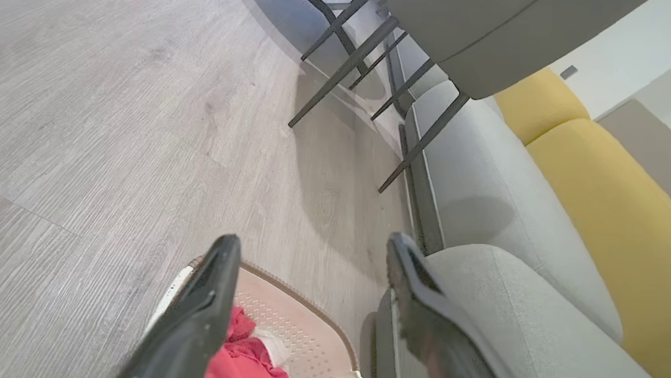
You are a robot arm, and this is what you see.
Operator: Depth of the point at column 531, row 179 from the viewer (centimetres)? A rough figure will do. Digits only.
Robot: 130
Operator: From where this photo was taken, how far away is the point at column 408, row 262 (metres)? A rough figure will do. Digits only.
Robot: 0.10
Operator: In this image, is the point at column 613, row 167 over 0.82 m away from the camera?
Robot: Yes
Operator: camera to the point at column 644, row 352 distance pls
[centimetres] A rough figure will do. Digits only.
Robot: 128
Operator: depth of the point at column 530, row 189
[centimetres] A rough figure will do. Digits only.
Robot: 122
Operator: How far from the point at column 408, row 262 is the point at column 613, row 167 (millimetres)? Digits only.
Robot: 1980
